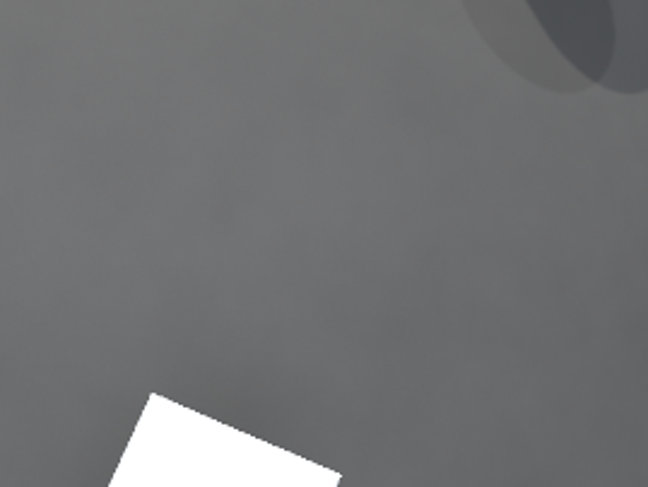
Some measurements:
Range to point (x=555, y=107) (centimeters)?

27.7 centimeters

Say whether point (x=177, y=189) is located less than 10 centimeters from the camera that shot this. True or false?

false

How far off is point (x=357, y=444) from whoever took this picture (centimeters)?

22.5 centimeters

